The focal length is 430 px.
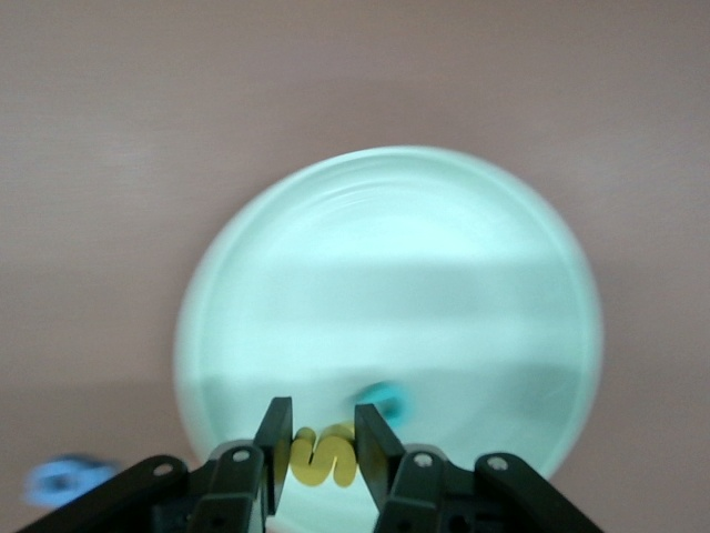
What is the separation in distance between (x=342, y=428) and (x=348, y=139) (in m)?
0.137

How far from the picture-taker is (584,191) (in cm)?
23.4

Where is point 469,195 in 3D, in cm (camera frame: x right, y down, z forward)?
(5.4, -3.5, 20.9)

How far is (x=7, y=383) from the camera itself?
0.209 meters

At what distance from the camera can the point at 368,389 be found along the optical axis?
225 millimetres

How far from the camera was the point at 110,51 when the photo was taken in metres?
0.199

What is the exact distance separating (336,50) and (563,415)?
21.8 centimetres

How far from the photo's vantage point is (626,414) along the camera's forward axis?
0.820 ft

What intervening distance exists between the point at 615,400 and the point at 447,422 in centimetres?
10.3

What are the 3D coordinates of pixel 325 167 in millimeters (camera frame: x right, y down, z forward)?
(-14, -45, 192)

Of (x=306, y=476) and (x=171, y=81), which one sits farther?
(x=171, y=81)

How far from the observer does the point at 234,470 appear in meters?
0.110

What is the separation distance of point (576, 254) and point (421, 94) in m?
0.122

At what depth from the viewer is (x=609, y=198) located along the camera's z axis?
9.28 inches

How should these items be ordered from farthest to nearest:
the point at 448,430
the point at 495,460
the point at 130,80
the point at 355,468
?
the point at 448,430 → the point at 130,80 → the point at 355,468 → the point at 495,460

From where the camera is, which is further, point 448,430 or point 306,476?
point 448,430

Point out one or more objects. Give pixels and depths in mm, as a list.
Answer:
- small teal foam letter [383,395]: 222 mm

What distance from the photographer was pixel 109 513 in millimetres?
92
